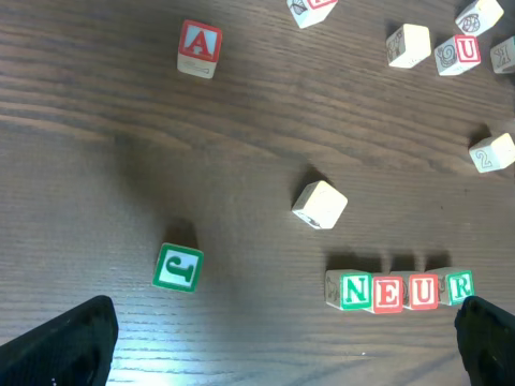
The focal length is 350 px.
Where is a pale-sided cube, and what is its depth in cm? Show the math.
Position in the image: (408, 43)
Edges: (386, 46), (430, 46)
Apparent span = 430 − 386 = 44 px
Real span ≈ 4.2 cm
Depth = focal length × real span / apparent span = 350 × 4.2 / 44 = 33.4 cm
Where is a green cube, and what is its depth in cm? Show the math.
Position in the image: (179, 262)
Edges: (173, 289), (183, 246)
Apparent span = √((183 − 173)² + (289 − 246)²) = 44 px
Real span ≈ 3.1 cm
Depth = focal length × real span / apparent span = 350 × 3.1 / 44 = 24.7 cm
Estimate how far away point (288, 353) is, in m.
0.30
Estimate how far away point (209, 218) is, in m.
0.29
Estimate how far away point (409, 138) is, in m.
0.36
